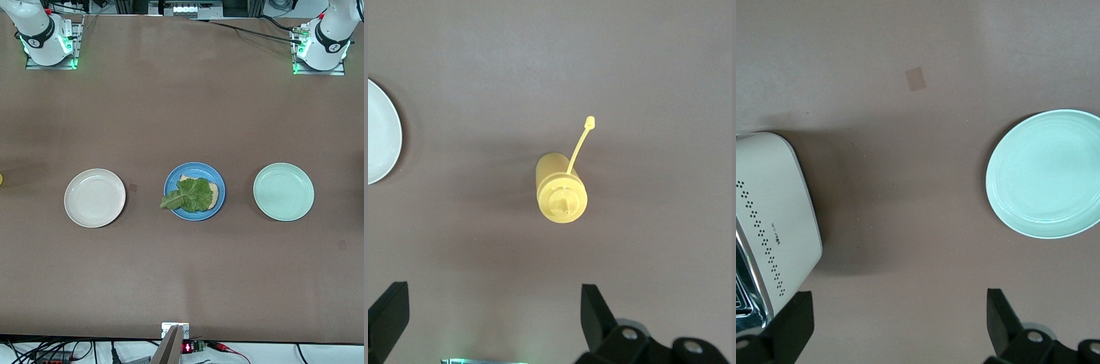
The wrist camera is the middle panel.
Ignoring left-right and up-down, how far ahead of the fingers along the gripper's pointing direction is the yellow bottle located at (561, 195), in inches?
7.9

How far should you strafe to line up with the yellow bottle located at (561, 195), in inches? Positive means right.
2.6

